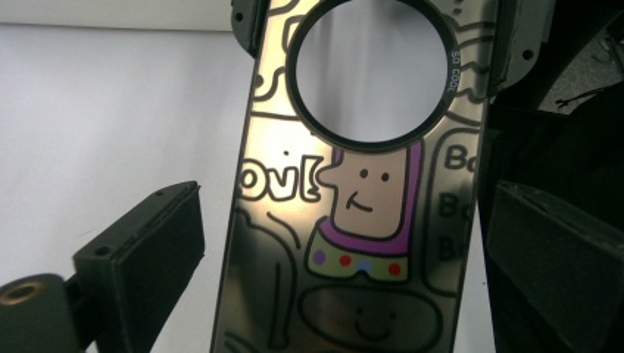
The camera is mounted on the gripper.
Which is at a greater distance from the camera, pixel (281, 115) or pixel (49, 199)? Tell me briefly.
It would be pixel (49, 199).
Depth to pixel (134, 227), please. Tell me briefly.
Estimated at 6.6 centimetres.
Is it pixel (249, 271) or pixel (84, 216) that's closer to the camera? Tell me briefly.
Pretty sure it's pixel (249, 271).
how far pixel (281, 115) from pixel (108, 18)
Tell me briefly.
I'd say 21.9 centimetres.
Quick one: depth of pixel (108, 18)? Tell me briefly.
Depth: 24.0 centimetres.
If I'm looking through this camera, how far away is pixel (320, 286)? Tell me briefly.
About 10.5 centimetres from the camera.
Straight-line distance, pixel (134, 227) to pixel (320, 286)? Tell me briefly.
approx 6.1 centimetres
